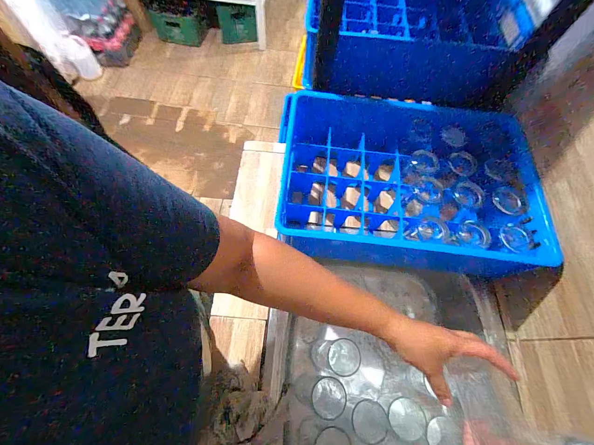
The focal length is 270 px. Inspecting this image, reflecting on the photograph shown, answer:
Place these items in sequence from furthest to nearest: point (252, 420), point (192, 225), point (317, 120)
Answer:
point (317, 120), point (252, 420), point (192, 225)

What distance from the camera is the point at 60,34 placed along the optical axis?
1.75 metres

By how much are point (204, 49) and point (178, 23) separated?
244 millimetres

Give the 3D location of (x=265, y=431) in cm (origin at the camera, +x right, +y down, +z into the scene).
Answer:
(-5.1, 33.9, 44.1)

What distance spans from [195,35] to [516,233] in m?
2.50

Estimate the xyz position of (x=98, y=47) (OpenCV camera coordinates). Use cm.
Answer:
(-136.4, -120.2, 187.1)

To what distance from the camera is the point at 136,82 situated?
194.9cm

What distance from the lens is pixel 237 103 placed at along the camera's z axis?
197.5 centimetres

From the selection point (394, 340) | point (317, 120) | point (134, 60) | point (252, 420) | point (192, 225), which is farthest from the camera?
point (134, 60)

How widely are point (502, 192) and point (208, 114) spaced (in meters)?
1.84

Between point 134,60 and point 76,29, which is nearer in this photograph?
point 76,29

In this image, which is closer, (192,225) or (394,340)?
(192,225)

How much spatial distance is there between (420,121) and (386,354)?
549mm

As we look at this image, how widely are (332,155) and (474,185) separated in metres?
0.30

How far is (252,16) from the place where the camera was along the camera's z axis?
2101 millimetres

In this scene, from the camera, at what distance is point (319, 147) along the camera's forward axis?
61.3cm

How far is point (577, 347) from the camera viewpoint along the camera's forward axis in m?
0.42

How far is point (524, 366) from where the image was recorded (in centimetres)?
51.3

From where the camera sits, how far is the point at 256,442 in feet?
1.41

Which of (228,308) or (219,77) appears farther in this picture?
(219,77)

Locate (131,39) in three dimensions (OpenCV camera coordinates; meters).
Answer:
(-1.178, -1.305, 1.938)

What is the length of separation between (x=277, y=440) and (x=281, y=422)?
0.080 ft

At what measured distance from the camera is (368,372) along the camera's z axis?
63.8 centimetres
